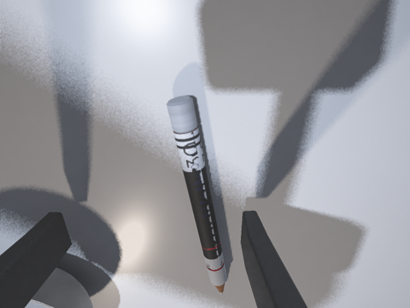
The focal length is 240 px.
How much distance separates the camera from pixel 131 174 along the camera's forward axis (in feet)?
0.410

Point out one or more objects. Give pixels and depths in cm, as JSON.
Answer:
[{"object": "marker", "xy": [198, 185], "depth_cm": 11.5}]

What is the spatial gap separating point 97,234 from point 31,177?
0.049 m

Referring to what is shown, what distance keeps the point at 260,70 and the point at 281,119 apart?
2.5 centimetres

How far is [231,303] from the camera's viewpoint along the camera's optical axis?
0.178 metres

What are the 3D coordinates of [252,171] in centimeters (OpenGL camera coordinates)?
(2.5, -0.9, -12.4)

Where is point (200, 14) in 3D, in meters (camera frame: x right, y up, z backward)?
(-0.002, 0.053, -0.092)

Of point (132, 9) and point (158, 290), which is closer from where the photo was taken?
point (132, 9)

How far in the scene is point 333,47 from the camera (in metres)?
0.097

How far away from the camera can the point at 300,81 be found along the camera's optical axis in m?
0.103

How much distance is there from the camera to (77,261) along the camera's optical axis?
0.511 feet

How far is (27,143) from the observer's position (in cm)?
11.7

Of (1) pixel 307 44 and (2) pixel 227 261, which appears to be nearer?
(1) pixel 307 44

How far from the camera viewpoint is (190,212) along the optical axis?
0.449ft

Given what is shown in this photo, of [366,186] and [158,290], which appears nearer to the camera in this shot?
[366,186]

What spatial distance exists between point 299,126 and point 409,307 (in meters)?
0.181

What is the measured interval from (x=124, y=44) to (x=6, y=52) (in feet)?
0.159

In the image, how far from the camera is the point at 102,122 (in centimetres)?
11.2
